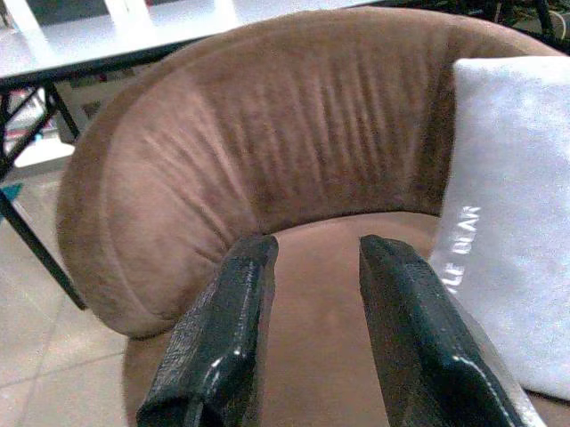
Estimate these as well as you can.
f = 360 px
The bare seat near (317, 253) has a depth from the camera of 68.1 cm.
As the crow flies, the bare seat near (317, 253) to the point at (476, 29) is 48.0 cm.
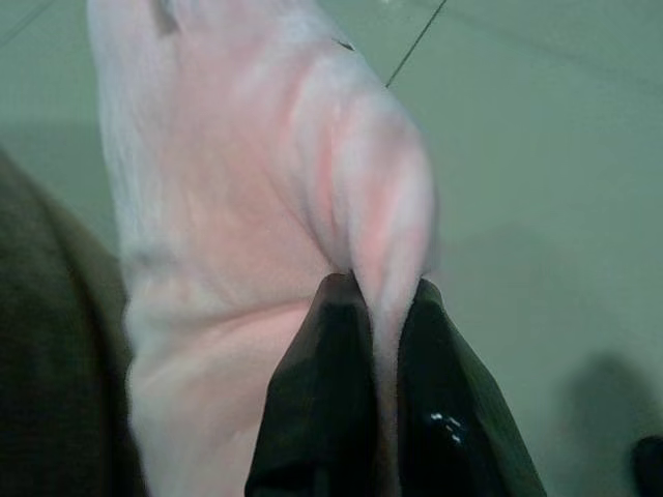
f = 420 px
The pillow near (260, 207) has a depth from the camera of 11.8 cm.
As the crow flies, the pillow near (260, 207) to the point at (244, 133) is 2.4 cm.
